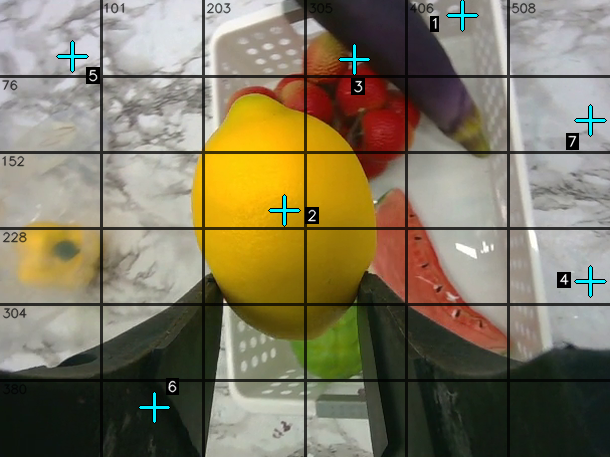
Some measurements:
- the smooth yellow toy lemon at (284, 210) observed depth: 11 centimeters.
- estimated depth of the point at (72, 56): 48 centimeters.
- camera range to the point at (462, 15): 31 centimeters.
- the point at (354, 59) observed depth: 30 centimeters.
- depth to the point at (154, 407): 7 centimeters.
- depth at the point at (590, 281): 28 centimeters.
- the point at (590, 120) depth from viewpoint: 29 centimeters.
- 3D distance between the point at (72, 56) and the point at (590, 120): 55 centimeters.
